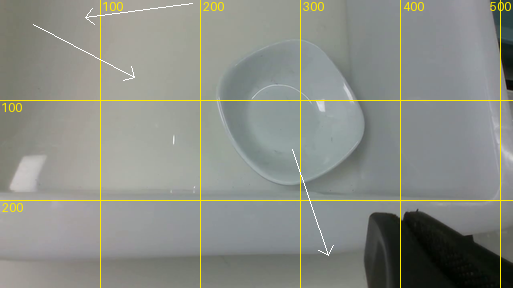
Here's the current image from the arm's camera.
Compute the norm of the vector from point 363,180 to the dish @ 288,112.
Approx. 3.9 inches
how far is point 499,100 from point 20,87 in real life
Approx. 14.1 inches
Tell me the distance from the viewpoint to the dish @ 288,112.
Approx. 14.0 inches
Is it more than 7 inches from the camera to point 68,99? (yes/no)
Yes
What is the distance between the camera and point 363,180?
Approx. 14.0 inches
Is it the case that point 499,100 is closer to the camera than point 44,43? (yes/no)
Yes
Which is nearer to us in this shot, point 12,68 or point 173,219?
Point 173,219
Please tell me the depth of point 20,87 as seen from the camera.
Approx. 11.8 inches
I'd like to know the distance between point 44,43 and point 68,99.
Approx. 2.2 inches
